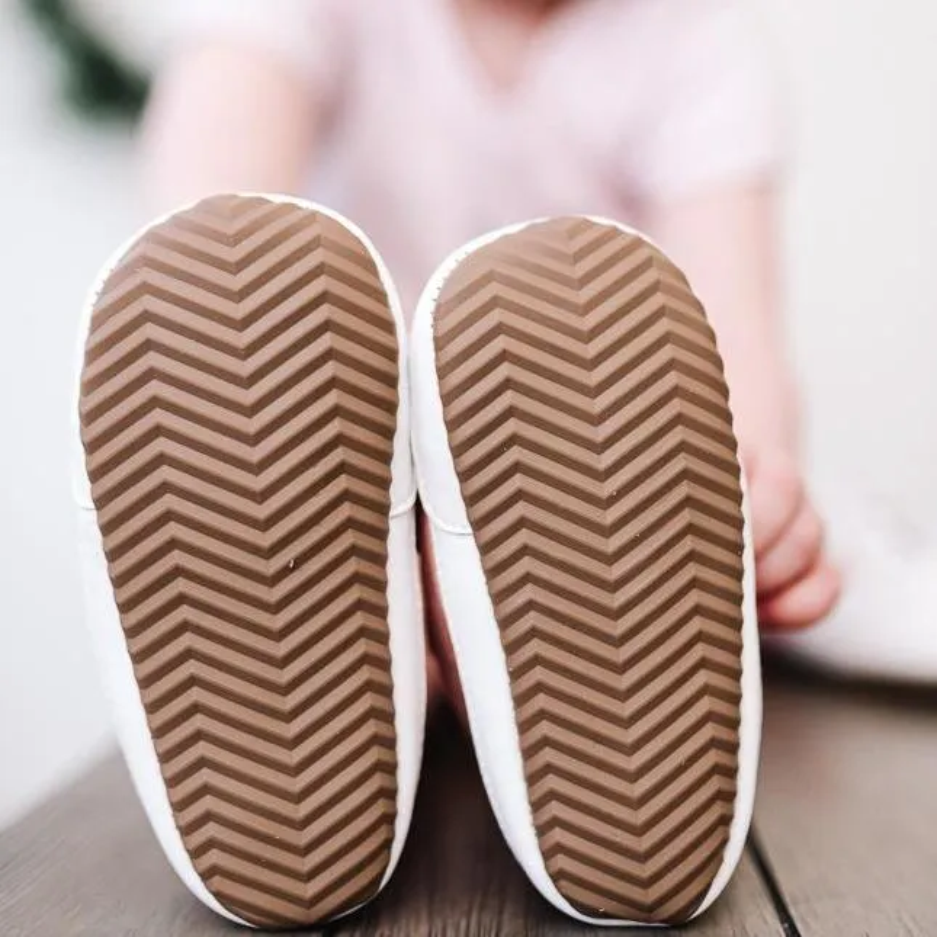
the baby shoe seen at [254, 551] range from camera: 298 mm.
point [176, 350] range from camera: 296 mm.
point [342, 564] range from camera: 302 mm.
point [445, 349] range from camera: 300 mm.
point [241, 220] range from camera: 299 mm.
distance from point [176, 350] to the baby shoe seen at [254, 551]: 35 mm.
